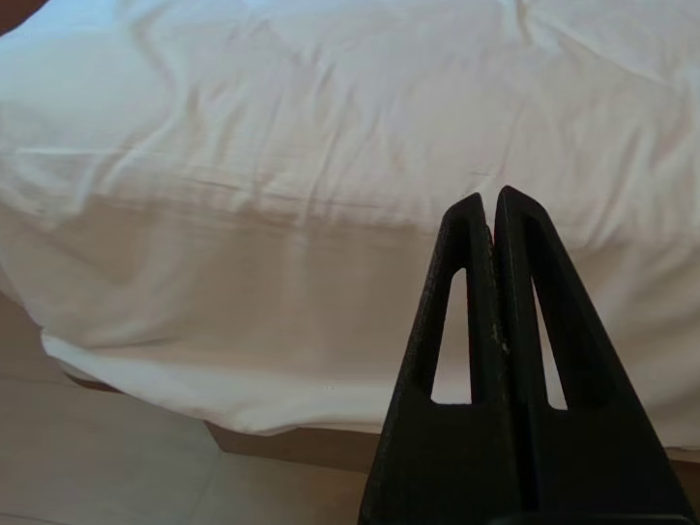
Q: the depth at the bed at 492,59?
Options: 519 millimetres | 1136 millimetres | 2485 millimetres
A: 519 millimetres
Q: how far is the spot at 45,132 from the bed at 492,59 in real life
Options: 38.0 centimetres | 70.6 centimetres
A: 38.0 centimetres
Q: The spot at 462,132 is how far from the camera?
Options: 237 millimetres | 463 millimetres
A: 463 millimetres
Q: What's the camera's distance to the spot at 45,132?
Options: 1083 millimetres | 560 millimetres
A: 560 millimetres
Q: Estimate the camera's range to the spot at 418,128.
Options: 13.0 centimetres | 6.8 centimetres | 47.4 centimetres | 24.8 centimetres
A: 47.4 centimetres
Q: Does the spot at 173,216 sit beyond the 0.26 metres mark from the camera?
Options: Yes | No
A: Yes
